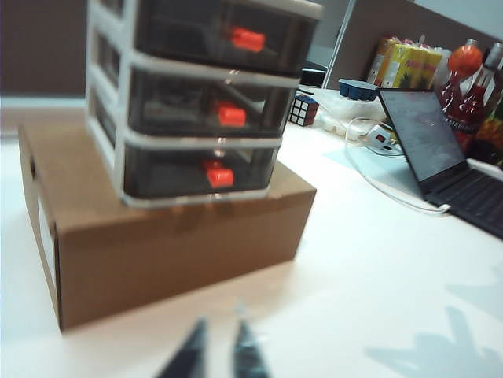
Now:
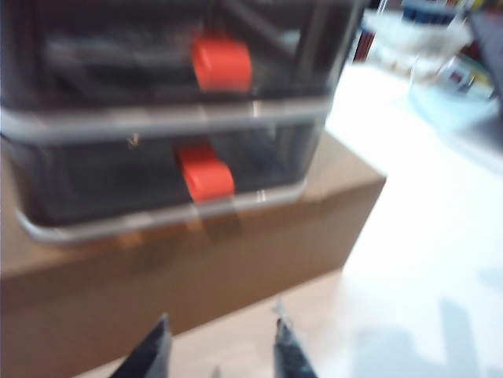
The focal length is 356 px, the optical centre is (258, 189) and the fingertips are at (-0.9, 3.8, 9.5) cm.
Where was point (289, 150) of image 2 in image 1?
[259, 167]
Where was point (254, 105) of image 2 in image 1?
[243, 139]
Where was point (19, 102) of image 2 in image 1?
[137, 126]
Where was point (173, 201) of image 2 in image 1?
[199, 191]
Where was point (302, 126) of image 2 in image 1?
[266, 154]
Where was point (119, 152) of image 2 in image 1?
[174, 162]
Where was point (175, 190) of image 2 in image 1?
[201, 185]
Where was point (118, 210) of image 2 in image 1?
[173, 193]
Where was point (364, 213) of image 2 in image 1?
[304, 213]
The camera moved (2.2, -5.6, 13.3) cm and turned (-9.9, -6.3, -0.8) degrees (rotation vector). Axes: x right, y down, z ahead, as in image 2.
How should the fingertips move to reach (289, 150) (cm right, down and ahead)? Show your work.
In image 1: (259, 167)
Lens distortion: small
Corrected for the turn = (259, 167) rotated by (9.9, 6.3, 0.8) degrees = (300, 104)
Parallax in y = 104 - 150 = -46 px
Pixels from centre = 104 - 189 = -85 px
Depth = (focal length · move down - pixels from centre · move ahead) / parallax = (356 · (-5.6) - (-85) · 13.3) / (-46) = (-1993.6 - (-1130.5)) / (-46) = -863.1 / (-46) = 18.8 cm
Right of the camera = (x - centre x) · depth / focal length = (289 - 258) · 18.8 / 356 = 1.6 cm
Down from the camera = (y - centre y) · depth / focal length = (150 - 189) · 18.8 / 356 = -2.1 cm
From the fingertips = (right, down, depth) - fingertips = (1.6, -2.1, 18.8) - (-0.9, 3.8, 9.5) = (2.5, -5.9, 9.3) cm
Is that point where the fingertips would close? no
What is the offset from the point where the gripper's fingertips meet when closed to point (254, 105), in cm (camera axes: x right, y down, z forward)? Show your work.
In image 1: (243, 139)
Lens distortion: small
Corrected for the turn = (243, 139) rotated by (9.9, 6.3, 0.8) degrees = (284, 74)
Parallax in y = 74 - 105 = -31 px
Pixels from centre = 74 - 189 = -115 px
Depth = (focal length · move down - pixels from centre · move ahead) / parallax = (356 · (-5.6) - (-115) · 13.3) / (-31) = (-1993.6 - (-1529.5)) / (-31) = -464.1 / (-31) = 15.0 cm
Right of the camera = (x - centre x) · depth / focal length = (254 - 258) · 15.0 / 356 = -0.2 cm
Down from the camera = (y - centre y) · depth / focal length = (105 - 189) · 15.0 / 356 = -3.5 cm
From the fingertips = (right, down, depth) - fingertips = (-0.2, -3.5, 15.0) - (-0.9, 3.8, 9.5) = (0.7, -7.3, 5.5) cm
Is that point where the fingertips would close? no
